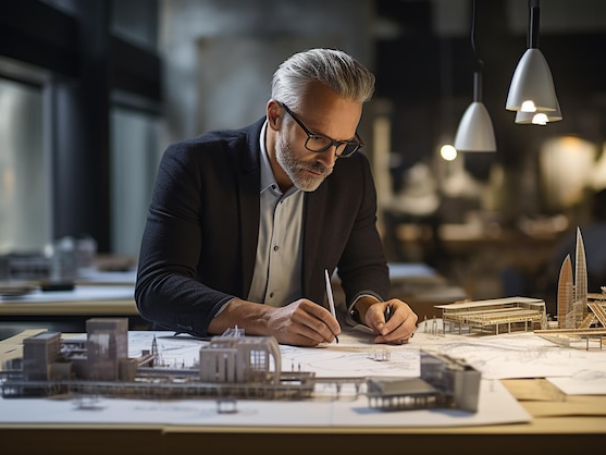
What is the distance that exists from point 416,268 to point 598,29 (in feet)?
13.2

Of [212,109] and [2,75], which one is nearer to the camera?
[2,75]

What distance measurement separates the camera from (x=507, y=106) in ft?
9.34

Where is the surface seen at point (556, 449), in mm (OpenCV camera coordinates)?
(485, 424, 1615)

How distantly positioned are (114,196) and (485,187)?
14.0ft

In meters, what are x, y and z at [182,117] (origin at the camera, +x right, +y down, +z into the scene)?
(-1.28, -1.17, 9.01)

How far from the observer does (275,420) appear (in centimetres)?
170

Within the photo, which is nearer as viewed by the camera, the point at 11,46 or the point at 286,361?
the point at 286,361

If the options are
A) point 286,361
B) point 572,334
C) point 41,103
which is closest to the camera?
point 286,361

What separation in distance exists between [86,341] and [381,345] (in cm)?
98

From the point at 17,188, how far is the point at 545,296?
14.5 ft

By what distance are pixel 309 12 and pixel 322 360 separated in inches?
276

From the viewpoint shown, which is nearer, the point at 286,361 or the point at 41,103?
the point at 286,361

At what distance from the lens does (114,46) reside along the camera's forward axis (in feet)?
24.4

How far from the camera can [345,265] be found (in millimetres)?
3269

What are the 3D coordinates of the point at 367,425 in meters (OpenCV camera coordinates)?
(0.13, 0.39, 1.68)

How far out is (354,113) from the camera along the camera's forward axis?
2707 millimetres

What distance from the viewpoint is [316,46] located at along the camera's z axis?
879 centimetres

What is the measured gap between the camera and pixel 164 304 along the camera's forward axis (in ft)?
8.68

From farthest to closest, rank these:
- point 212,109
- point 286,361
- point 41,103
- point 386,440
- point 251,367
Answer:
1. point 212,109
2. point 41,103
3. point 286,361
4. point 251,367
5. point 386,440

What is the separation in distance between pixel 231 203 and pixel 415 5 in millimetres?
7189

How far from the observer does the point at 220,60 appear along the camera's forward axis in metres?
8.85

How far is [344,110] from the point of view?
105 inches
